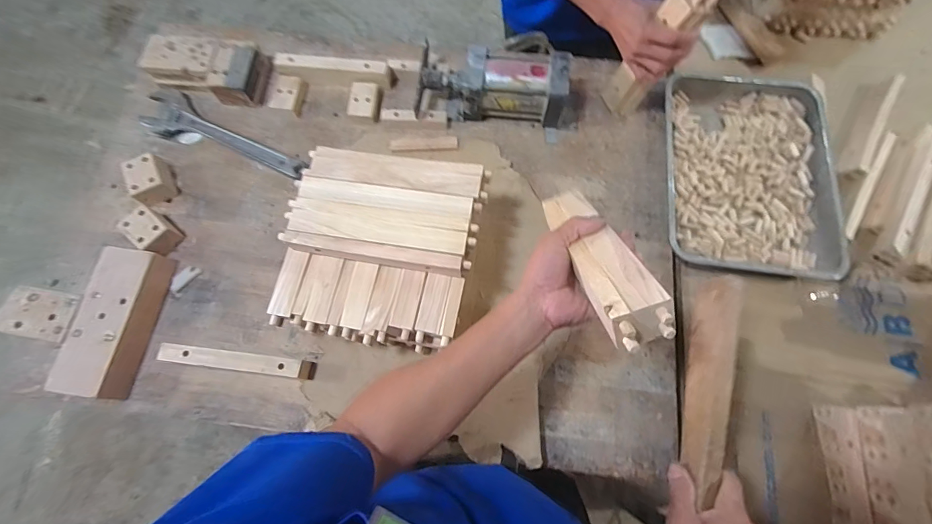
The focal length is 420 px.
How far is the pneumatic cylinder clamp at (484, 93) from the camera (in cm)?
78.8
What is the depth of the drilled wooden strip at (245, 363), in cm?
65.4
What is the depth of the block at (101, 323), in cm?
67.1
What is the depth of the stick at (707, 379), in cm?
51.7
